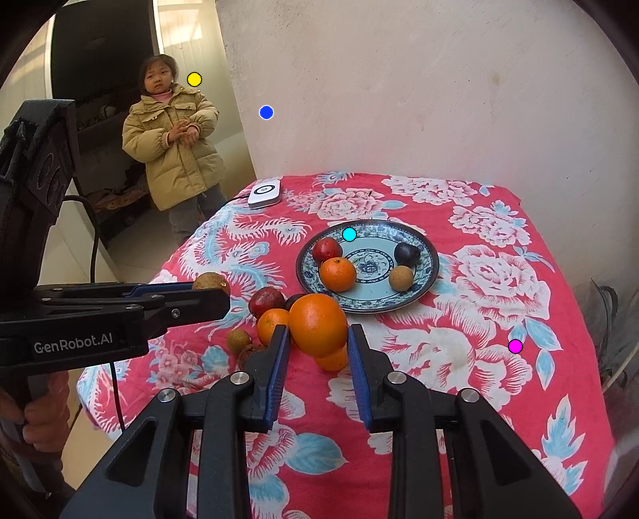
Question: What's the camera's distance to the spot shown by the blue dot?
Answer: ~42.6 centimetres.

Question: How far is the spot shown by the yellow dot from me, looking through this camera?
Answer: ~106.7 centimetres.

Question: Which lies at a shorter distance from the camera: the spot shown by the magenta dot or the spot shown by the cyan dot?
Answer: The spot shown by the magenta dot.

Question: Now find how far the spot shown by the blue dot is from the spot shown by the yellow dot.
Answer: ~130.6 centimetres.

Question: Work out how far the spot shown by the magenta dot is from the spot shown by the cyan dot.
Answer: ~22.6 centimetres.

